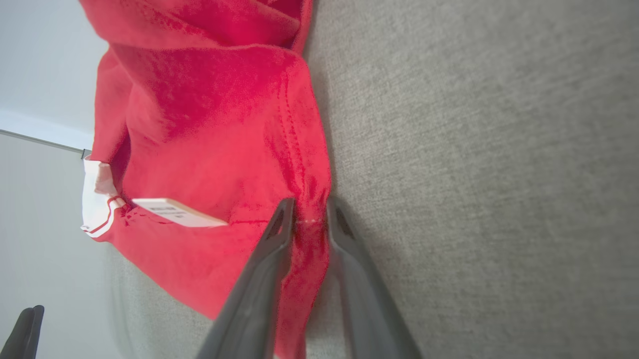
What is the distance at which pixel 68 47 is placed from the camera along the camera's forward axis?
0.56 meters

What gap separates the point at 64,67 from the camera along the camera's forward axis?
610 millimetres

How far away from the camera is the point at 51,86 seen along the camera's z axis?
0.66 meters

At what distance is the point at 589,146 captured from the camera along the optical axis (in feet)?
0.16

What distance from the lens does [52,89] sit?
26.54 inches

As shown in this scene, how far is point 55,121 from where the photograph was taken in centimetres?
81.8
